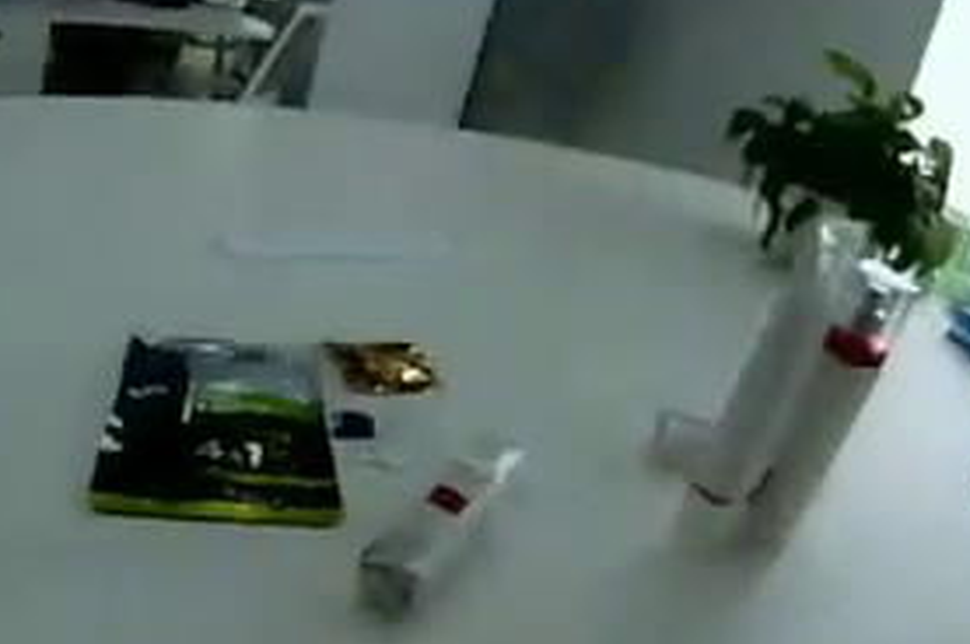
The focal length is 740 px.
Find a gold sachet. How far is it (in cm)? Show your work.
Position in the image: (379, 369)
Edges: (334, 367), (432, 367)
Size in the image = 432 - 334 = 98 px
True size: about 6.2 cm
Depth = focal length * true size / size in the image = 740 * 6.2 / 98 = 46.8 cm
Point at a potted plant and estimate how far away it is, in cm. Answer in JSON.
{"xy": [852, 159], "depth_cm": 97.4}
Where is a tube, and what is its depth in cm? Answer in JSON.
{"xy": [740, 411], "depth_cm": 35.5}
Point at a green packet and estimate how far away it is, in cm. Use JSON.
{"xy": [222, 428], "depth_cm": 34.9}
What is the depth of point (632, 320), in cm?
66.4
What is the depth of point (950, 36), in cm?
209.2
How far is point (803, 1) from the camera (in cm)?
244.6
